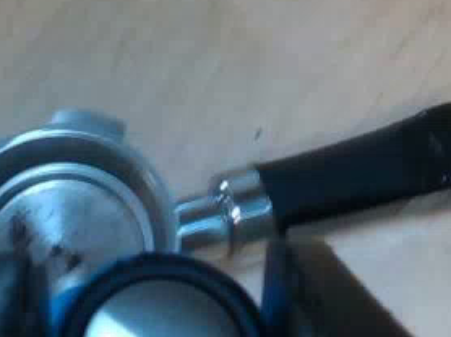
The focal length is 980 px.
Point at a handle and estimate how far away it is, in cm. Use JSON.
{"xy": [443, 148], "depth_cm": 28.1}
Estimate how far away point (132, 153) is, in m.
0.252
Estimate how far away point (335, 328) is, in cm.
9.3
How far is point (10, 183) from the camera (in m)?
0.260
